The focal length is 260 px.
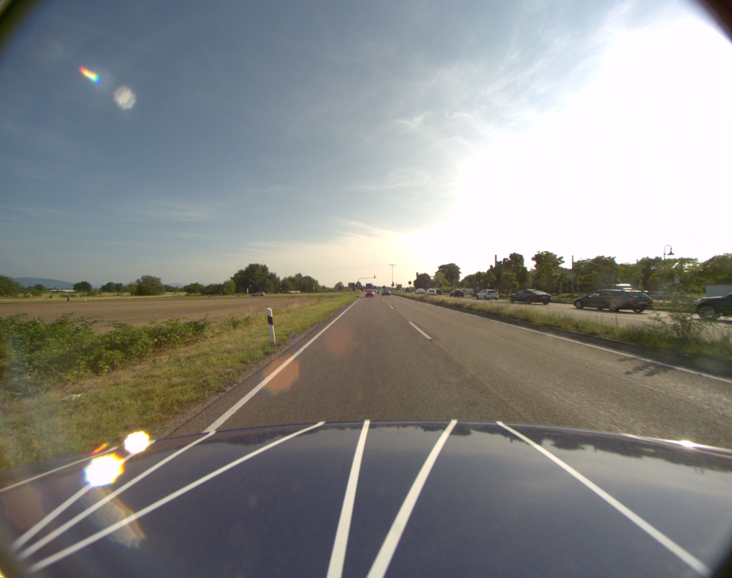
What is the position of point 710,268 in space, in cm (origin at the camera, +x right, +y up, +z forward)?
(6040, 408, 4531)

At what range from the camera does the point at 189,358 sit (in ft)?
22.8

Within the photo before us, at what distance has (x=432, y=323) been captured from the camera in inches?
463

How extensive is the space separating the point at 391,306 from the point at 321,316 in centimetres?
840

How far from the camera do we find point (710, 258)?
4742 cm

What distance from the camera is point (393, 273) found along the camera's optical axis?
74.7m

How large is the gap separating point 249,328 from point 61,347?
6.78 meters

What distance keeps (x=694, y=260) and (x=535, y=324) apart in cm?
7877

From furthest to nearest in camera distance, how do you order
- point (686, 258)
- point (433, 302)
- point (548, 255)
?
point (686, 258)
point (548, 255)
point (433, 302)

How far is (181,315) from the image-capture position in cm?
2379

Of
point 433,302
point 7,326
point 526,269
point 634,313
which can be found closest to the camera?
point 7,326

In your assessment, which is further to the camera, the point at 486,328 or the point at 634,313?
the point at 634,313

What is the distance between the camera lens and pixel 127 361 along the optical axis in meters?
7.09

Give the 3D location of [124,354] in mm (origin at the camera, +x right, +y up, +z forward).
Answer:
(-7212, -1865, 7621)

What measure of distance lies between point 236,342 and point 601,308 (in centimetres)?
2210

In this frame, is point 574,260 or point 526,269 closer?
point 526,269

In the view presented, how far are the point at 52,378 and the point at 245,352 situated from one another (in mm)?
3836

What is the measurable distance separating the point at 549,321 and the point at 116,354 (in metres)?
13.2

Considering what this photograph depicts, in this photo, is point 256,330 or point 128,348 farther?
point 256,330

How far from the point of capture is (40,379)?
18.0 ft

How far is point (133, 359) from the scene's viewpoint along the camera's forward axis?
23.3 feet

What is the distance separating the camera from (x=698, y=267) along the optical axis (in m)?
47.9

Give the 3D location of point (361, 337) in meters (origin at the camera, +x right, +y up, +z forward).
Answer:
(-0.20, -1.57, 8.87)
